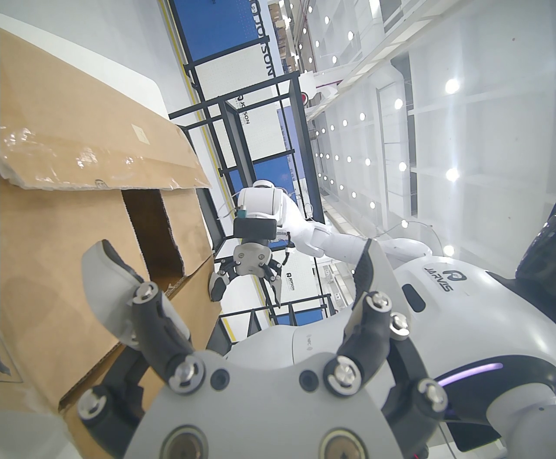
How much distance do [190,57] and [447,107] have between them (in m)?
4.186

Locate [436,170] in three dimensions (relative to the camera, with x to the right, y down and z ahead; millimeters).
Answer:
(3317, -1213, 3892)

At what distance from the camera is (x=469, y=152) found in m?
3.250

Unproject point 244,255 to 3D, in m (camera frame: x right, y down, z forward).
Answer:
(-0.040, 0.043, 0.392)

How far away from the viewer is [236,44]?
7.987ft

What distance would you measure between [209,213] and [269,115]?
1.909m

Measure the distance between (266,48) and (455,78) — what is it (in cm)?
316.4

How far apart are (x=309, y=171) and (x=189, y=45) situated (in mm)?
2746

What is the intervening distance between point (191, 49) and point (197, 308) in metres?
3.371

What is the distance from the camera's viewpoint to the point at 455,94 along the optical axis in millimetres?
3182

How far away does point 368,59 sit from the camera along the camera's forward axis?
3.829 meters

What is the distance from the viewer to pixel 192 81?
8.815ft

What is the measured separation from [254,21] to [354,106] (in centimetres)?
389.7

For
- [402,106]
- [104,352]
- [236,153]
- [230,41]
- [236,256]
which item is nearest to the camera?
[104,352]

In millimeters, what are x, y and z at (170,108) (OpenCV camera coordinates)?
(-991, -1304, 2117)

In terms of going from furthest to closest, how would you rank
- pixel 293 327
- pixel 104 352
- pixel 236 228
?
pixel 293 327
pixel 236 228
pixel 104 352

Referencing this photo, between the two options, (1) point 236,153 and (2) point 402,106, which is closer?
(1) point 236,153

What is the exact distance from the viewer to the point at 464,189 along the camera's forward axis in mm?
3499

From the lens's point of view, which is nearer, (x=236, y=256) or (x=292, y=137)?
(x=236, y=256)

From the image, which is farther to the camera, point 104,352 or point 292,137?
point 292,137

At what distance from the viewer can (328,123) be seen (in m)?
6.011

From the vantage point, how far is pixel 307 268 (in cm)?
336.0

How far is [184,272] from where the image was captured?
29.9cm
